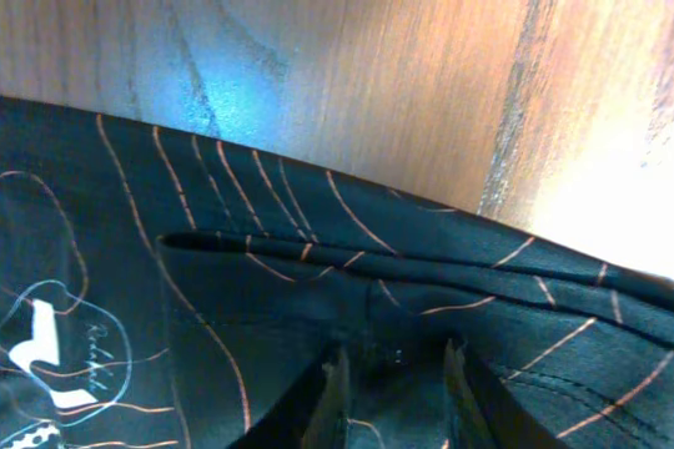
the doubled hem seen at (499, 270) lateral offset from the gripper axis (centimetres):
right by 2
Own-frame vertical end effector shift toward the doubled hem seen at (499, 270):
up
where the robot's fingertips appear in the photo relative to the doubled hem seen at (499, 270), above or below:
below
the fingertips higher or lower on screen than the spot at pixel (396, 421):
higher
